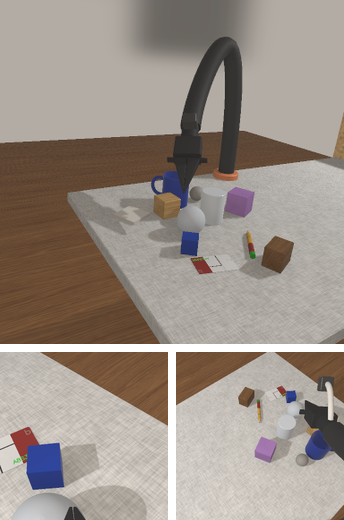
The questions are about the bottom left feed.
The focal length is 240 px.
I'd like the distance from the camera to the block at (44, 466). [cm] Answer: Roughly 24.2 cm
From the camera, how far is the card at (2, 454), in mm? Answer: Roughly 293 mm
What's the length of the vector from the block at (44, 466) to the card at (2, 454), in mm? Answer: Roughly 82 mm
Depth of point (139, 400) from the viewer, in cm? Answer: Roughly 163.7 cm
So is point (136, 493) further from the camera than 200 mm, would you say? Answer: Yes
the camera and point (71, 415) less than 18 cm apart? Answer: No
